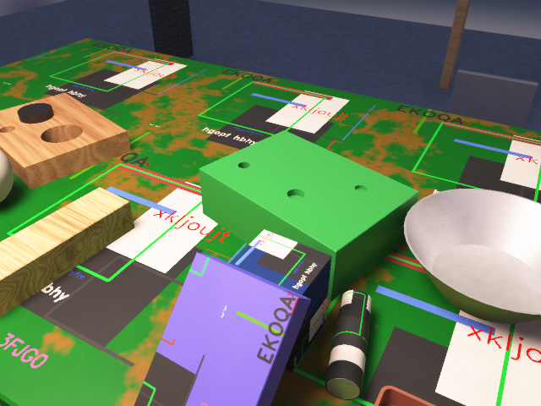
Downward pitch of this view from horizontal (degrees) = 35
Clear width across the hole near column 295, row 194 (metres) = 0.014
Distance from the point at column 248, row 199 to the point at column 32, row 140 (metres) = 0.261
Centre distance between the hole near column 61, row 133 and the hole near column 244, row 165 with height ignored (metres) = 0.219
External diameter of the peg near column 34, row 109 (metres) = 0.036
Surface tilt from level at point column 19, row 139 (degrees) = 0
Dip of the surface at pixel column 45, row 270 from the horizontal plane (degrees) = 90
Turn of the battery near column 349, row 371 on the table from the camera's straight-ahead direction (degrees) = 15
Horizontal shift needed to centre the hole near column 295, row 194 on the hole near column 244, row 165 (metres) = 0.060
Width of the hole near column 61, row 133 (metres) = 0.041
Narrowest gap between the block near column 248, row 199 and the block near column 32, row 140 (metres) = 0.144
